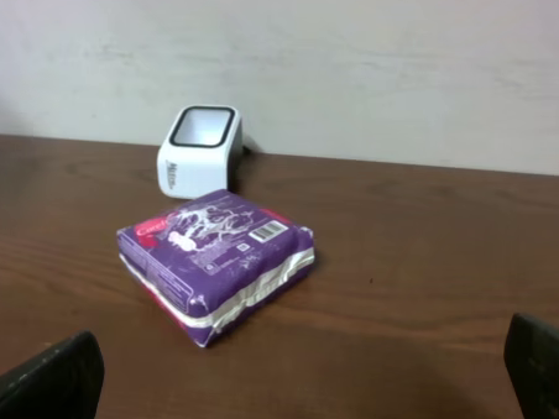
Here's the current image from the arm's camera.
- depth margin the surface at x=307, y=282 over the surface at x=426, y=354: 0.074m.
- camera range to the surface at x=217, y=157: 0.470m.
- the surface at x=9, y=204 depth estimate: 0.501m.
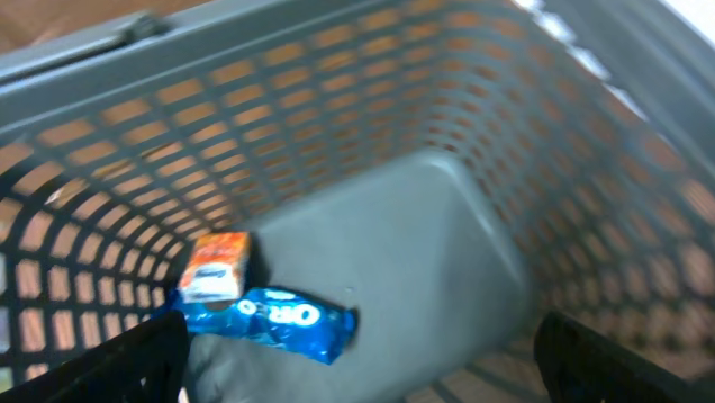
- camera range to the surface at x=633, y=258: 0.251m.
- the surface at x=491, y=251 depth estimate: 0.411m.
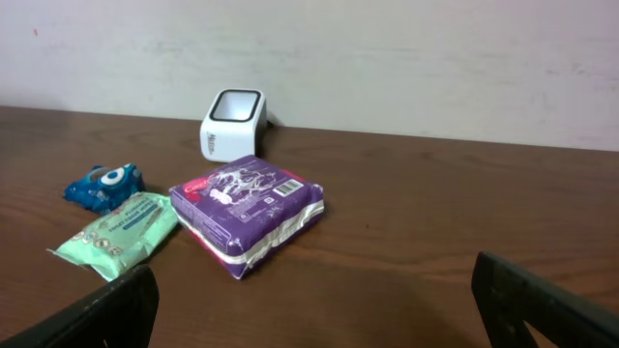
- camera range to the surface at x=355, y=27: 0.513m.
- the surface at x=338, y=15 depth estimate: 0.508m.
